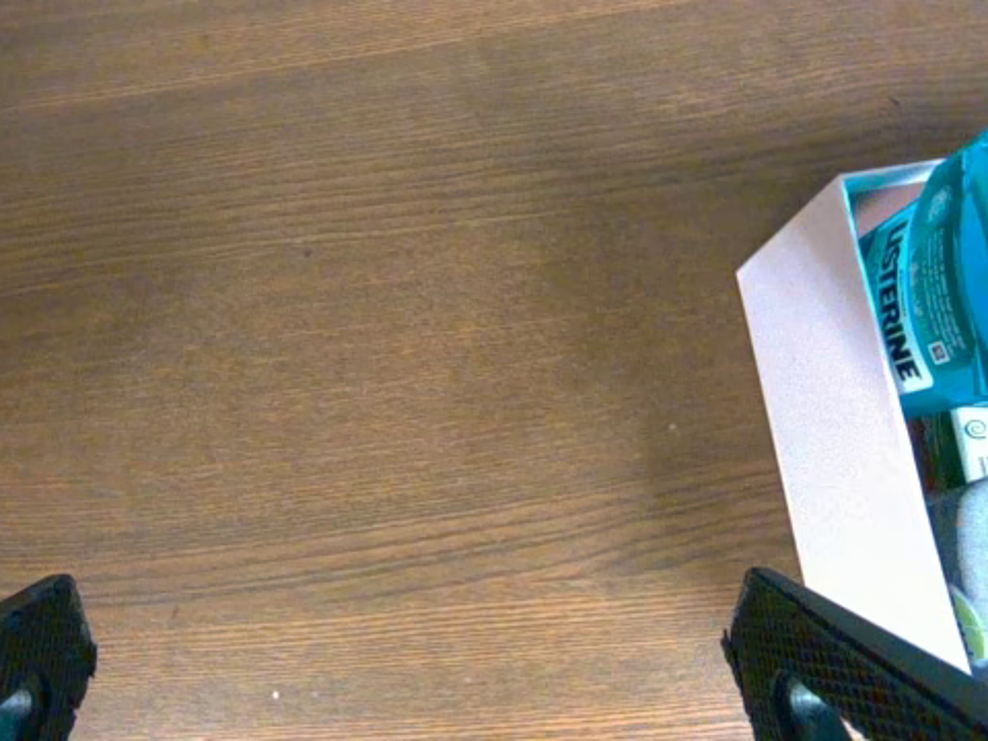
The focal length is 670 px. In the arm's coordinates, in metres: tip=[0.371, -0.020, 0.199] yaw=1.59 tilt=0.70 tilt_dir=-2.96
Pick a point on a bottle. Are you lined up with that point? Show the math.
Bottle: at (970, 256)
Going straight down, the gripper lands at: (472, 555)
Gap right in the image ≈ 0.142 m
Gap up in the image ≈ 0.084 m
Image right, in the arm's axes = (cos(yaw), sin(yaw)) = (cos(1.59), sin(1.59)) = (-0.019, 1.000)
Image up, in the arm's axes = (-sin(yaw), cos(yaw)) = (-1.000, -0.019)
Move = gap right * image right + gap up * image up = 0.142 * (-0.019, 1.000) + 0.084 * (-1.000, -0.019) = (-0.087, 0.140) m
Target = tip + move = (0.371, -0.020) + (-0.087, 0.140) = (0.284, 0.120) m
Distance to move = sqrt((-0.087)^2 + 0.140^2) = 0.165 m
Lined up (within 0.02 m)? 0.165 >= 0.02, so no
